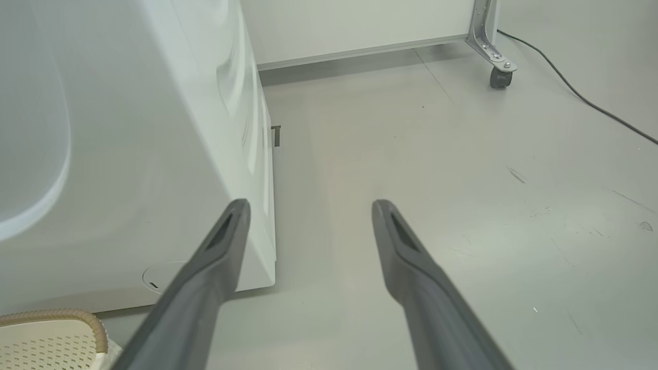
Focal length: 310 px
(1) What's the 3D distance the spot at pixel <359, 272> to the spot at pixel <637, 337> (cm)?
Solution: 33.2cm.
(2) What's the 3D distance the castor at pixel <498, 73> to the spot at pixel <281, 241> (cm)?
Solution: 62.3cm.
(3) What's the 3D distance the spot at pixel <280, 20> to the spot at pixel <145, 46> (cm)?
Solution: 62.1cm.
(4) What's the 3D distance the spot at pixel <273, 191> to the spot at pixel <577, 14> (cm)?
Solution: 111.3cm.
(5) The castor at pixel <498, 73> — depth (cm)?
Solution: 73.8cm.
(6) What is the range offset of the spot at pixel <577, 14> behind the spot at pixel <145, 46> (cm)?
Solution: 82.3cm.
